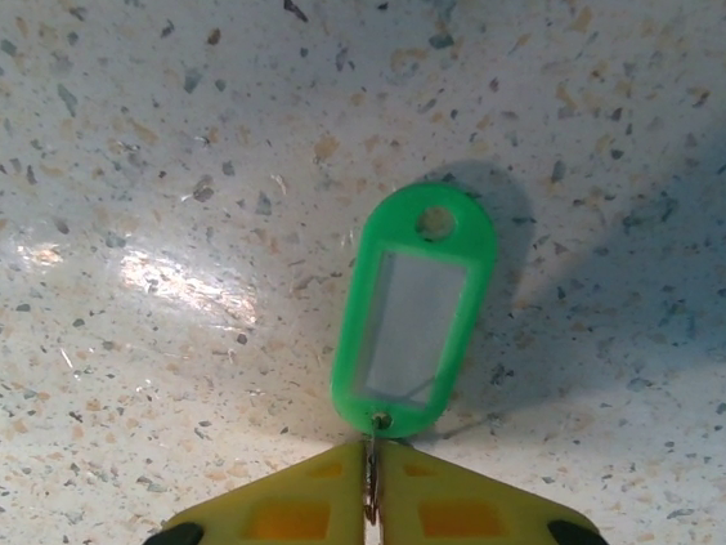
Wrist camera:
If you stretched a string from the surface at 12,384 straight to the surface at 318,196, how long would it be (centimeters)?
7.2 centimeters
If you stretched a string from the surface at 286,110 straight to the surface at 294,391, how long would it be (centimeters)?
5.0 centimeters
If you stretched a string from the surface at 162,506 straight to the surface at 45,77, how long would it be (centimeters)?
8.7 centimeters
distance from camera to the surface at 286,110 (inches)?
2.9 inches
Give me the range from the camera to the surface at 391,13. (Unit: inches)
2.7 inches
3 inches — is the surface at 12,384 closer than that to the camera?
nope
